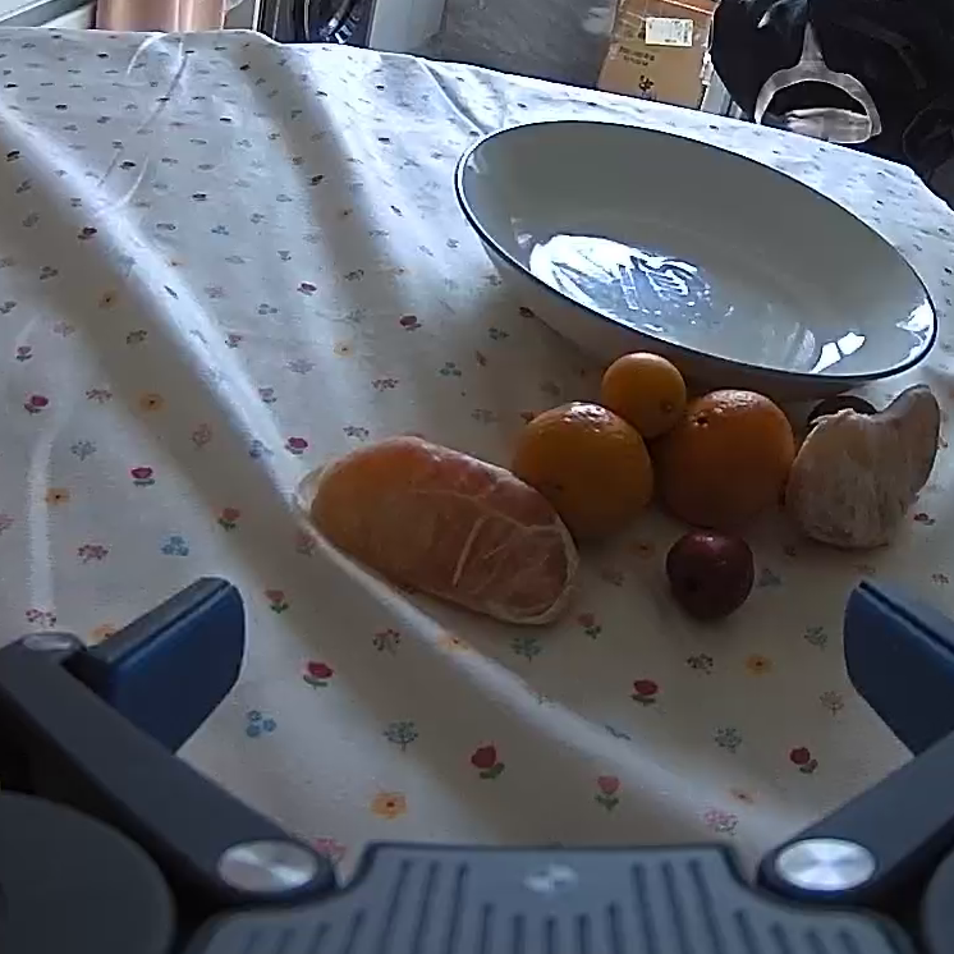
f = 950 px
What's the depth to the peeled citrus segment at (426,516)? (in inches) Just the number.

9.7

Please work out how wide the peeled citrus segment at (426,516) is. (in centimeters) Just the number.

3.9

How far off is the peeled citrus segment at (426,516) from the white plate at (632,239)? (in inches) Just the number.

8.6

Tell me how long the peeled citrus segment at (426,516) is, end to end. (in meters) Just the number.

0.075

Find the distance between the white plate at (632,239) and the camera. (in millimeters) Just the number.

428

